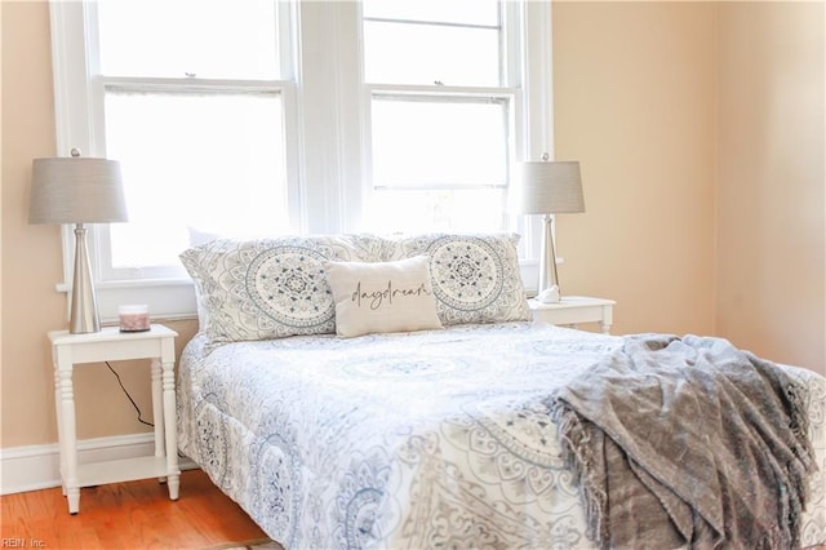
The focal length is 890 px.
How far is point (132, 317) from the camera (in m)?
3.389
